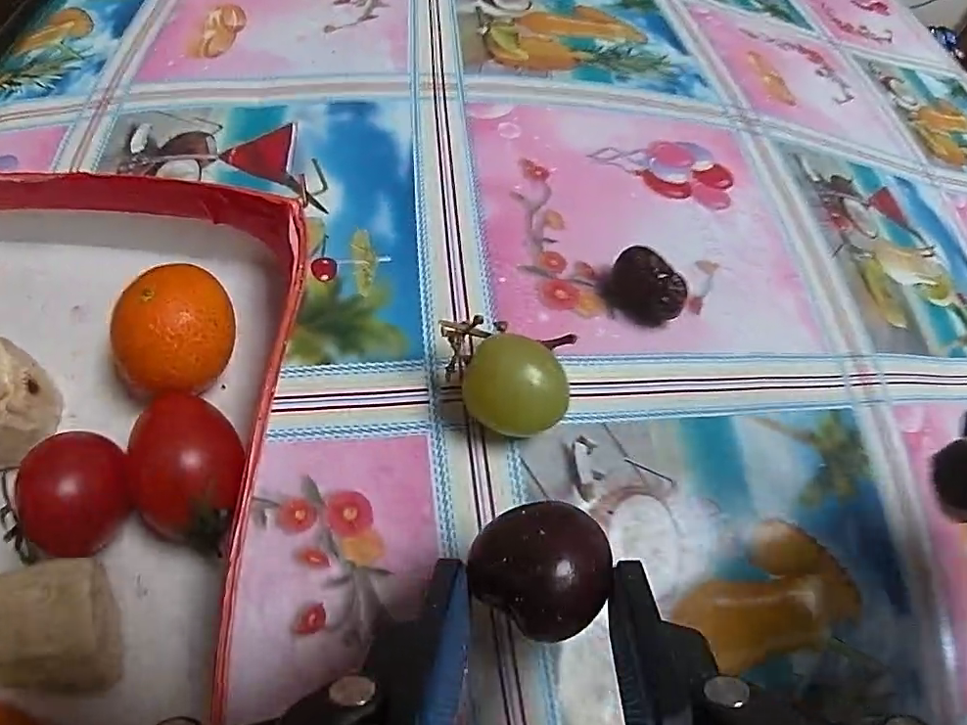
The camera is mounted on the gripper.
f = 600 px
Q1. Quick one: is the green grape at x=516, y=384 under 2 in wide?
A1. Yep

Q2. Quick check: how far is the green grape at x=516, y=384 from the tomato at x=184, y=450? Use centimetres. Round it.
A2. 8 cm

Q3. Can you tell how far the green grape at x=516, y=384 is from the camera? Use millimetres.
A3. 148 mm

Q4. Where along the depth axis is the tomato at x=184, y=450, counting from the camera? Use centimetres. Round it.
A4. 11 cm

